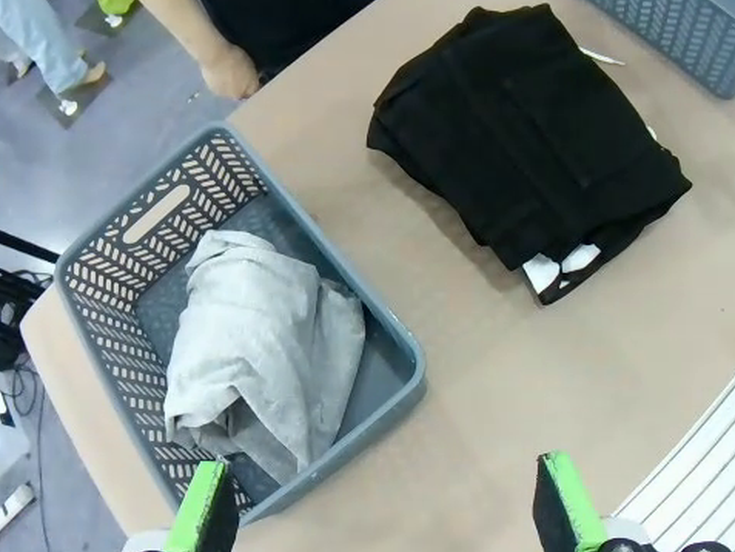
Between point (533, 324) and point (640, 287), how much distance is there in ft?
0.363

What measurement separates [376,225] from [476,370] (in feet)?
0.577

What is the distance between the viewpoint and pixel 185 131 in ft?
5.939

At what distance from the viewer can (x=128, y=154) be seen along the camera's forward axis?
1844 millimetres

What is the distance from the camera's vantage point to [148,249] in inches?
21.48

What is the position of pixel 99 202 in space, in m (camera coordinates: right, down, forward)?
(-0.948, -0.263, 1.807)

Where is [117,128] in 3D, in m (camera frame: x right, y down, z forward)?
(-0.937, -0.556, 1.902)

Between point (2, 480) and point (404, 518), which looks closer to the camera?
point (404, 518)

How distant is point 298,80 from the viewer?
0.641 m

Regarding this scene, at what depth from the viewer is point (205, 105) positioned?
1.829 metres

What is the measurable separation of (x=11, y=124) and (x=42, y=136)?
11.46 inches

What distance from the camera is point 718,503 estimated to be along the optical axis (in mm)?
517

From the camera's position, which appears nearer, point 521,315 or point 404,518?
point 404,518

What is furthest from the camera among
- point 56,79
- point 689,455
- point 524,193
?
point 56,79

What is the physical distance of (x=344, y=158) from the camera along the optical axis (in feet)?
1.943

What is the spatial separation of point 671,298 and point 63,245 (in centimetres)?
190.4

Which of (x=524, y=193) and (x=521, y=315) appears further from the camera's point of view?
(x=521, y=315)

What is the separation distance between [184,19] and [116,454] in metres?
0.566

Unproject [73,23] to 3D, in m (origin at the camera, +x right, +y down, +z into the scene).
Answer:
(-1.412, -1.217, 2.226)

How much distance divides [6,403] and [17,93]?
149.1cm

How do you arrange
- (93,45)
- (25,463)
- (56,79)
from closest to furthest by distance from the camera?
(25,463) < (56,79) < (93,45)

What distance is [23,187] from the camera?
6.373ft

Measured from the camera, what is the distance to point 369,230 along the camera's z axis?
55.9 cm
